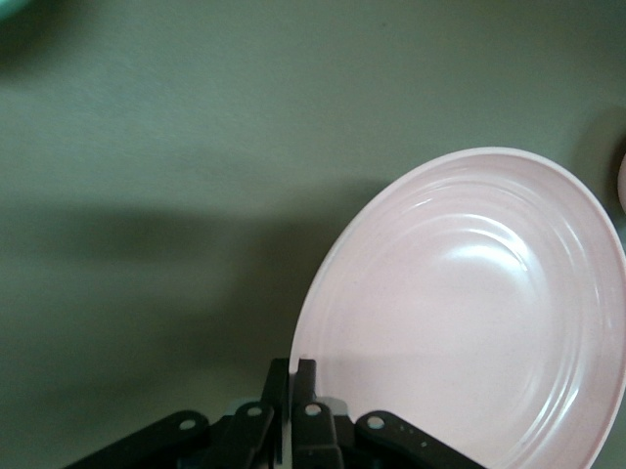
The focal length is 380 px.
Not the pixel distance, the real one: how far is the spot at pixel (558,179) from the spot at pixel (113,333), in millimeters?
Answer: 258 mm.
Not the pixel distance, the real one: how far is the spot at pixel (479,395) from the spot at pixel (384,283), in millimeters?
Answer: 84 mm.
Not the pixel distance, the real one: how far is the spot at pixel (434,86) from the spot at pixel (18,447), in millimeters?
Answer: 360 mm.
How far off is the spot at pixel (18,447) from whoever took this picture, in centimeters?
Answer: 21.8 cm.
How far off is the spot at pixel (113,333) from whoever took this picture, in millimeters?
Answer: 228 mm.
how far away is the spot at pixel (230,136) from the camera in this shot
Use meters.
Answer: 0.236 m.
